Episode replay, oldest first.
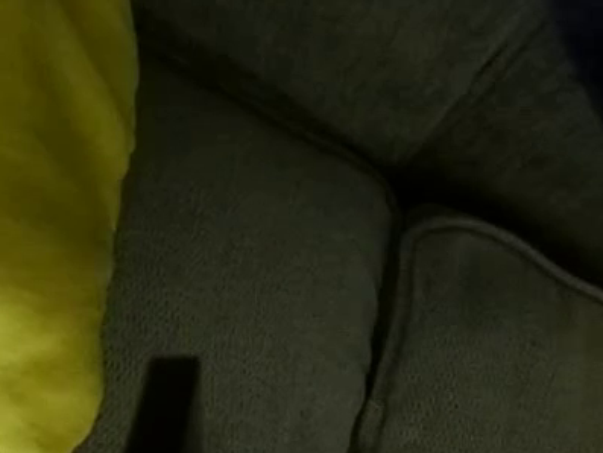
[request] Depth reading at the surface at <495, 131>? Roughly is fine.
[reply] The surface at <495, 131> sits about 606 millimetres away.
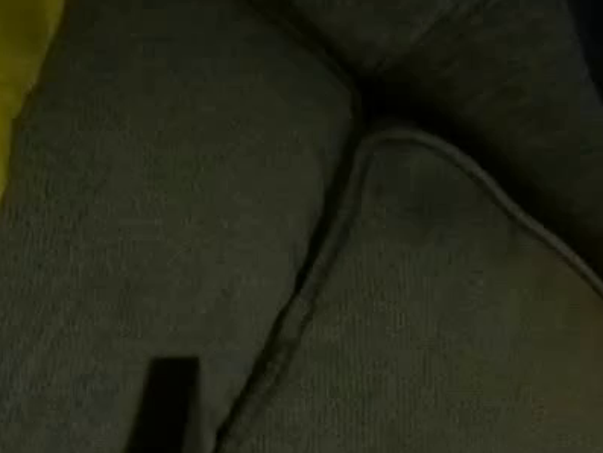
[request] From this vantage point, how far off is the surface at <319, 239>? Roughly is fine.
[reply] It's 530 millimetres away.
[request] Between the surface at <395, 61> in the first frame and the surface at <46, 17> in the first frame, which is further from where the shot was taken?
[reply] That would be the surface at <395, 61> in the first frame.
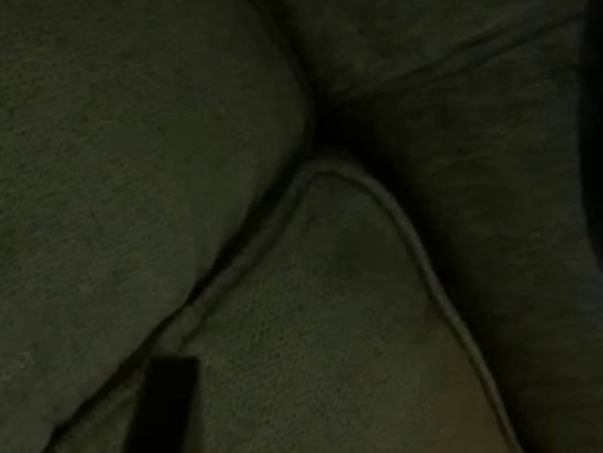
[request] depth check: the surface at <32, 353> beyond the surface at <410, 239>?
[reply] Nope.
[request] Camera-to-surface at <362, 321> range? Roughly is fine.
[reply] It's 498 millimetres away.
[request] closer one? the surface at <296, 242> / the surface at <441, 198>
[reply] The surface at <296, 242> is nearer the lens.
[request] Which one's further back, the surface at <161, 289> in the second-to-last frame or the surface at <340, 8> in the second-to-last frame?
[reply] That would be the surface at <340, 8> in the second-to-last frame.
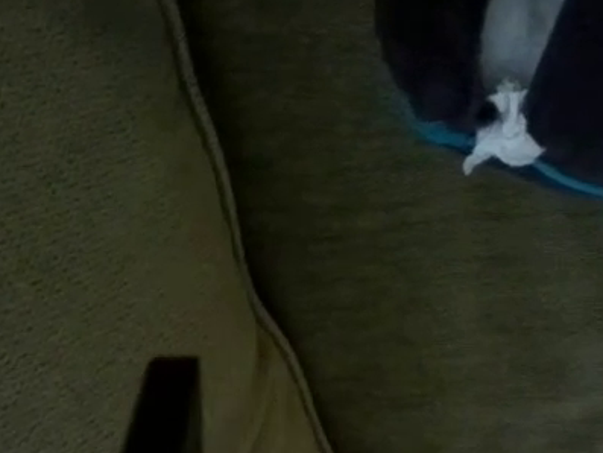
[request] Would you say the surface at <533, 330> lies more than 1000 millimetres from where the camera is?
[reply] Nope.
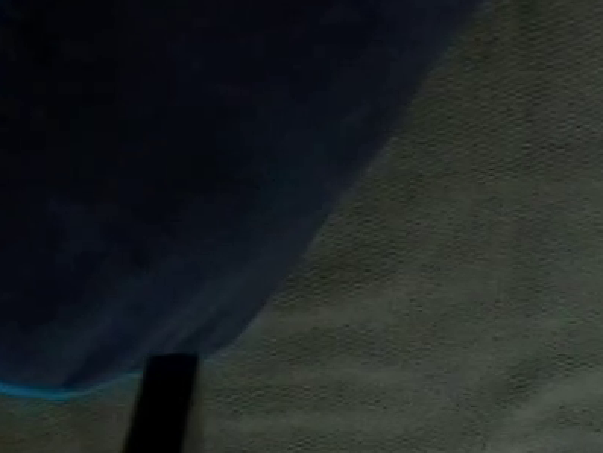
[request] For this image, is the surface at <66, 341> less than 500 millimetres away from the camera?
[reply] Yep.
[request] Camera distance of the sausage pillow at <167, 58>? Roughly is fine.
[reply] 234 millimetres from the camera.
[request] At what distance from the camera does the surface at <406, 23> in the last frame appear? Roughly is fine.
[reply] The depth is 254 millimetres.
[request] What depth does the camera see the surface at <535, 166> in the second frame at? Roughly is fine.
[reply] Roughly 629 millimetres from the viewpoint.
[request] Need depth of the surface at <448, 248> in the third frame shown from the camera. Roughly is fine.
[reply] 584 millimetres from the camera.
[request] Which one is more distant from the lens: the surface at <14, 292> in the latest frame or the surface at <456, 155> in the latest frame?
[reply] the surface at <456, 155> in the latest frame
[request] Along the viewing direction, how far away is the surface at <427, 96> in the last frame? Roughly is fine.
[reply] Its depth is about 426 millimetres.
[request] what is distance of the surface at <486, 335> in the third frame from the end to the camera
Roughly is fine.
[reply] It's 607 millimetres away.
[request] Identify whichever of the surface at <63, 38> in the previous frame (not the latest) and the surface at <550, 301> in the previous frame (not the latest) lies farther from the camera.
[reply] The more distant is the surface at <550, 301> in the previous frame (not the latest).
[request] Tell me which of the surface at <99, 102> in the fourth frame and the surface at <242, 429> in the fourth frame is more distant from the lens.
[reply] The surface at <242, 429> in the fourth frame is farther.
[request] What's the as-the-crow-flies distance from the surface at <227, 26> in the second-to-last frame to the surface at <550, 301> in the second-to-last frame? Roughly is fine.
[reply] Around 224 millimetres, point to point.
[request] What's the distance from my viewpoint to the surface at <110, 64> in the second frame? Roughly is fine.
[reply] The camera is 476 millimetres from the surface at <110, 64> in the second frame.
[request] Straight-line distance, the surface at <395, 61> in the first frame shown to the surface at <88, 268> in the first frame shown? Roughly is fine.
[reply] Just about 284 millimetres.
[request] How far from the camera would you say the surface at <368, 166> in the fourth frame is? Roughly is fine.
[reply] Approximately 551 millimetres.
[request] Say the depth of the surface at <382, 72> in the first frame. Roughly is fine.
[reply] Somewhere near 581 millimetres.
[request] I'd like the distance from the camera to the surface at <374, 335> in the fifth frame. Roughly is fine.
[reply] Estimated at 489 millimetres.
